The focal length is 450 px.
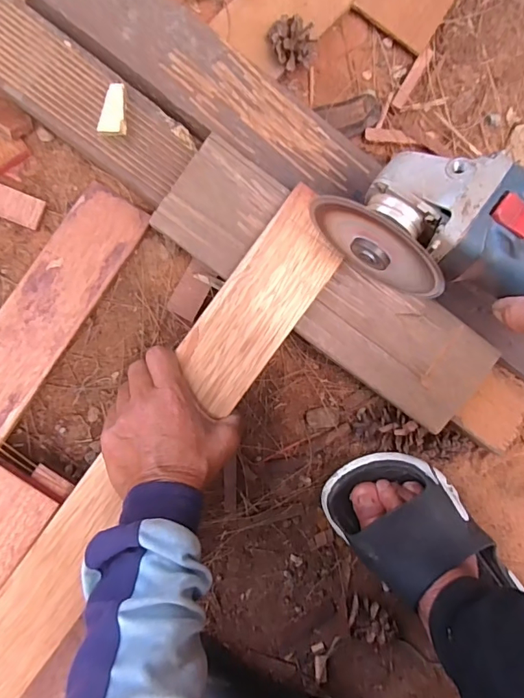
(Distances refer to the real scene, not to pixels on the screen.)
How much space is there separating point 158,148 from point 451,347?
0.992 feet

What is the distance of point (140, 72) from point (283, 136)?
12.8 centimetres

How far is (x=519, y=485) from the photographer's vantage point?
0.460 m

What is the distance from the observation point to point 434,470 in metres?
0.446

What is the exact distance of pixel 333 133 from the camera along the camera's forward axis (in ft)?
1.290

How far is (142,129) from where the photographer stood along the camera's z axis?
387 mm

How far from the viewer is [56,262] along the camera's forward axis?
0.406 m

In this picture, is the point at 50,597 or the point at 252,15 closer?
the point at 50,597

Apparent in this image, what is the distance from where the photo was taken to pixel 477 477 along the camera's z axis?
1.490 feet

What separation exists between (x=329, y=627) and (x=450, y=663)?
0.126 m

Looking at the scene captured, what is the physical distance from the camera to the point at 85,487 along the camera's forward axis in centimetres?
36.4

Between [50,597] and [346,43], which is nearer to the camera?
[50,597]

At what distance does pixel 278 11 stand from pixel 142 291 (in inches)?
11.45

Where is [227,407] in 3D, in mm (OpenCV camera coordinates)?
(-28, 48, 372)

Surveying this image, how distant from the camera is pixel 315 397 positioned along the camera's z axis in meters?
0.438

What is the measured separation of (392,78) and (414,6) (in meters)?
0.066

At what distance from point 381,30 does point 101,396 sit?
442 millimetres

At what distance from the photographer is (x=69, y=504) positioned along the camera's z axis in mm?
365

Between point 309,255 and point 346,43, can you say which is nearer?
point 309,255

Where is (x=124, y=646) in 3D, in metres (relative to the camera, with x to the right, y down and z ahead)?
(-0.075, 0.162, 0.244)

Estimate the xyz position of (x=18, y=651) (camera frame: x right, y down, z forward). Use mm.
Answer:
(-200, 249, 368)
